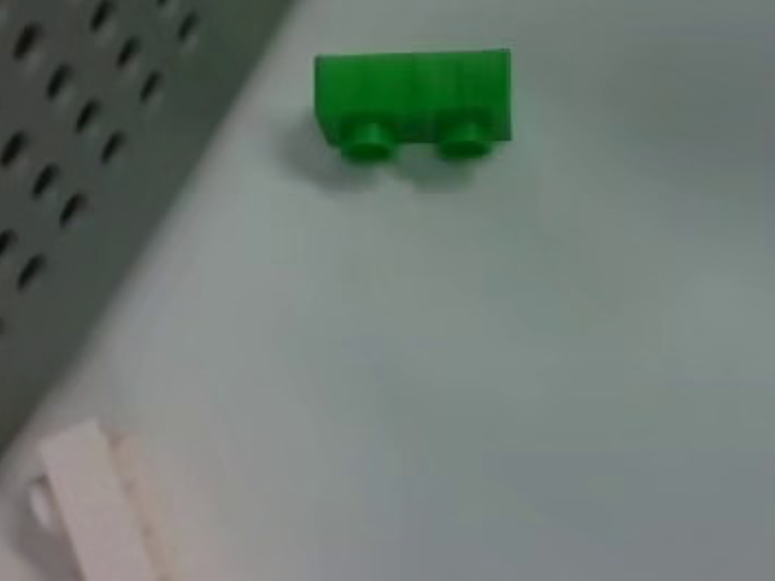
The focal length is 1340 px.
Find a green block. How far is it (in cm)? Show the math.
Location: (381, 102)
Edge pixels: (315, 109), (509, 104)
Size in the image = √((509 - 315)² + (109 - 104)²) = 194 px
Real size ≈ 3.1 cm
Distance from the camera = focal length · real size / size in the image = 1340 · 3.1 / 194 = 21.4 cm
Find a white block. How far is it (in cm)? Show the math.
Location: (93, 476)
Edge pixels: (71, 543), (150, 516)
Size in the image = √((150 - 71)² + (543 - 516)²) = 83 px
Real size ≈ 1.3 cm
Distance from the camera = focal length · real size / size in the image = 1340 · 1.3 / 83 = 21.0 cm
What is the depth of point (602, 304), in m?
0.215
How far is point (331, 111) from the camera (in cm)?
21.1
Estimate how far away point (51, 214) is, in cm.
17.7
